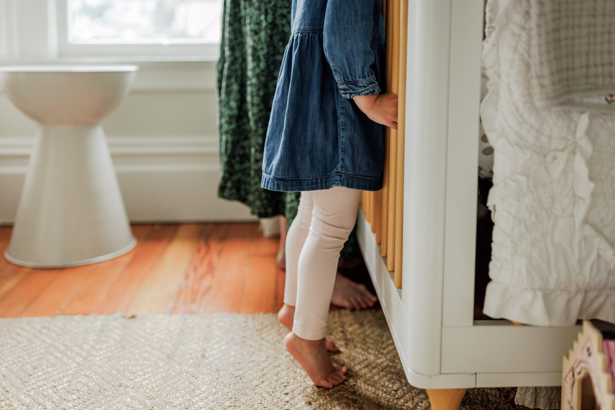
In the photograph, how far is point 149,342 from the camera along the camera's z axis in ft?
3.74

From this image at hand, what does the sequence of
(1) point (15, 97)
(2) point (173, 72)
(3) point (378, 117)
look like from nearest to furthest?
(3) point (378, 117)
(1) point (15, 97)
(2) point (173, 72)

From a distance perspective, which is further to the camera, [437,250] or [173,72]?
[173,72]

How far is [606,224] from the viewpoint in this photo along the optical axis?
69 centimetres

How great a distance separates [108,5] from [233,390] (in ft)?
5.26

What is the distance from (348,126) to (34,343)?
768mm

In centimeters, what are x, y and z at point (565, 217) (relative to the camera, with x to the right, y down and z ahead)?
(31, 2, 69)

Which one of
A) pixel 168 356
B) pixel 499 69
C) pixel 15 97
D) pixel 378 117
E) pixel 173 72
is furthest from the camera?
pixel 173 72

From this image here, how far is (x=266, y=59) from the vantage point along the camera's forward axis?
138 cm

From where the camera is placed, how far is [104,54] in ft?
6.52

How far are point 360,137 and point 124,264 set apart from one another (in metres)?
0.95

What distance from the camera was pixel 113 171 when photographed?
1.69 m

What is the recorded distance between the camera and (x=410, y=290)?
0.74 metres

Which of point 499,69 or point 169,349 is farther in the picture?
point 169,349

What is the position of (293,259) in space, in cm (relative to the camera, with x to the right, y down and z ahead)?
(-3, 11, 110)

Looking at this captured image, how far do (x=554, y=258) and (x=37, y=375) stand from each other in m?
0.88

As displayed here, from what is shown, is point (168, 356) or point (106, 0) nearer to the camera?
point (168, 356)

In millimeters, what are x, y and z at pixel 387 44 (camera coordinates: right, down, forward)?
(131, -264, 934)

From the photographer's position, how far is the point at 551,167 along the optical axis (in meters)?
0.67

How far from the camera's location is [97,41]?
1.99m

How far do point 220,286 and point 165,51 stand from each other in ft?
3.20

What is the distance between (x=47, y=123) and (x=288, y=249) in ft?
2.84

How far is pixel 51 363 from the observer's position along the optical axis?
1.06 m
